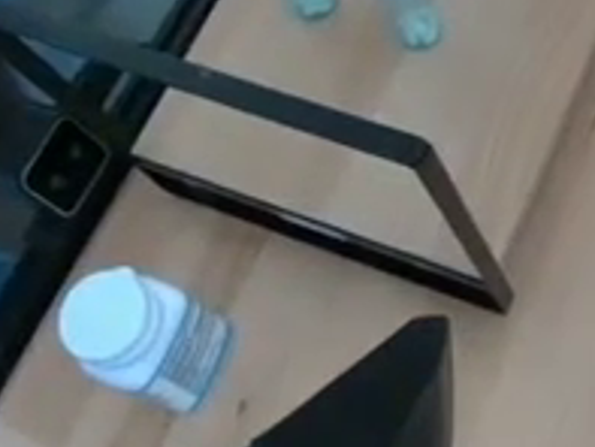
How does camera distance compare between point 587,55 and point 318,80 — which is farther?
point 318,80

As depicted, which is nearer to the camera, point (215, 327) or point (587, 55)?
point (587, 55)

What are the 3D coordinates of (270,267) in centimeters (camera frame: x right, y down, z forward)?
(-1.1, 2.2, 52.0)

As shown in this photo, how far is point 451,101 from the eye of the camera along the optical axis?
0.467m

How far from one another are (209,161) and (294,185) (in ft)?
0.156

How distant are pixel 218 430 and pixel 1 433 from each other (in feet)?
0.380

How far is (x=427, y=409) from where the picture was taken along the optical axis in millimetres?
85

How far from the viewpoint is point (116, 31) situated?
1692mm

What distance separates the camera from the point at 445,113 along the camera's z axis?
46.5 centimetres

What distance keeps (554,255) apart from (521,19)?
118mm

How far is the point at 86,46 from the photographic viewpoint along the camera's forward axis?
1.222 feet

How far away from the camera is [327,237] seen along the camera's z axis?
1.582ft

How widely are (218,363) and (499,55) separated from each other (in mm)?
205

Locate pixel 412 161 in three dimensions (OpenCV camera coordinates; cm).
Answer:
(3.7, -2.0, 31.2)

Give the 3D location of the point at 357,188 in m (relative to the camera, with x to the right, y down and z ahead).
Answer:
(0.030, -0.017, 0.466)

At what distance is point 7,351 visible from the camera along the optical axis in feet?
1.813

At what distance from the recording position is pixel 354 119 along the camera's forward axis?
324mm

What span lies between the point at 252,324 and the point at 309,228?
0.063m

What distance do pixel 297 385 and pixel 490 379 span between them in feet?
0.313

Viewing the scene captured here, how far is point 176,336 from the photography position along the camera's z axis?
0.460 m
